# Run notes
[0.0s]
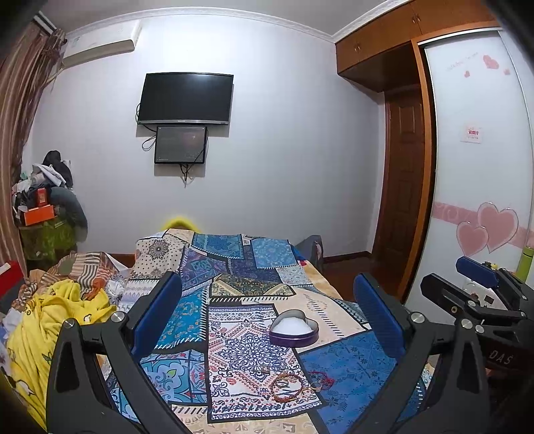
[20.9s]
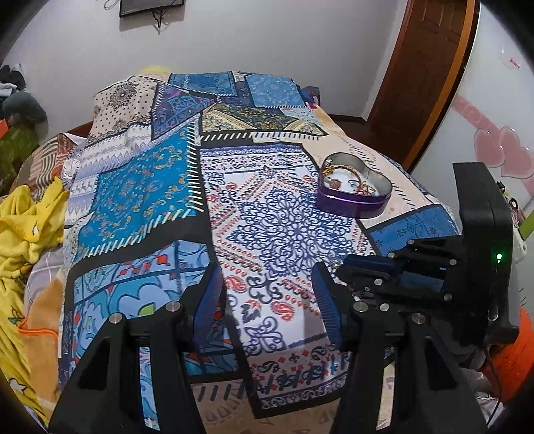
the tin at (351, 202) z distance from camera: 21.9 centimeters
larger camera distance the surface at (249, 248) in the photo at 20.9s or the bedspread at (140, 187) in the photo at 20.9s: The bedspread at (140, 187) in the photo at 20.9s
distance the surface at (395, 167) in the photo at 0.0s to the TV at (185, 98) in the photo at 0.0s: 211.4 centimeters
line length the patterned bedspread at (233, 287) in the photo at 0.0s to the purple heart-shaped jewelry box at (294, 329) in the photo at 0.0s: 22.8 centimeters
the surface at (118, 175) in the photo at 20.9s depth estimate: 31.1 centimeters
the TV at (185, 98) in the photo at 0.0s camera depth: 129.4 centimeters
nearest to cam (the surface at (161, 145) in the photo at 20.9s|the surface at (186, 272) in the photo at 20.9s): The surface at (186, 272) in the photo at 20.9s
